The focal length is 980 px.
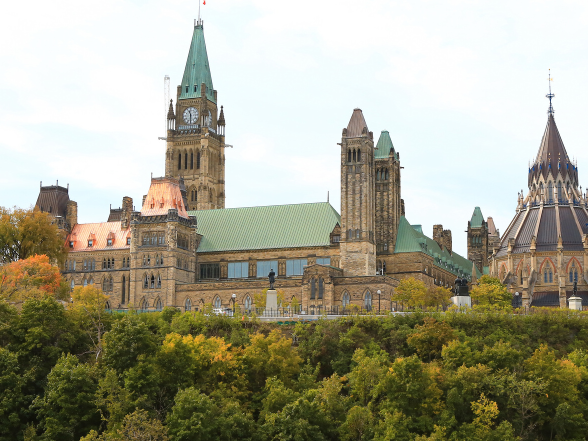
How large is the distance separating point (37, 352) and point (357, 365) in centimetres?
2372

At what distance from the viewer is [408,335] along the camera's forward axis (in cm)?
7745

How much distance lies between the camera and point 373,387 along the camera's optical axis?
226ft

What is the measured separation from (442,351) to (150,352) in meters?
21.2

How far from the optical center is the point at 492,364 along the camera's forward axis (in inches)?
2789

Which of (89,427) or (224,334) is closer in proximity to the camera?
(89,427)

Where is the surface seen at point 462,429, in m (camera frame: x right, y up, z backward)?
(11.21, -13.91, -65.21)

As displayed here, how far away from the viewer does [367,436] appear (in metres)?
65.0

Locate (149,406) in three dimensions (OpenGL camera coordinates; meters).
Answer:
(-9.45, -12.22, -64.74)

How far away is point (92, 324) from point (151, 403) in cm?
1419

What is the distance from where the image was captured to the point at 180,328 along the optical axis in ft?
256

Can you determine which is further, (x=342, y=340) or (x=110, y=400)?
(x=342, y=340)

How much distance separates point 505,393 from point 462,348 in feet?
19.6

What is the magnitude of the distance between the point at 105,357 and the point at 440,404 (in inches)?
914

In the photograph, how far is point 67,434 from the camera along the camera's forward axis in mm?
64307

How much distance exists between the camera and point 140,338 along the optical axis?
67.6 metres

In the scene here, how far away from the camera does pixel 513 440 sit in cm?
6443

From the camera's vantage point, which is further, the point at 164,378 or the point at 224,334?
the point at 224,334

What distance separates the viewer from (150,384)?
216ft

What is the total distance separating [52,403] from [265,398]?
14.1 m

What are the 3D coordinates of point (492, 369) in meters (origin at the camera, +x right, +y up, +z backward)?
(14.30, -10.77, -70.60)
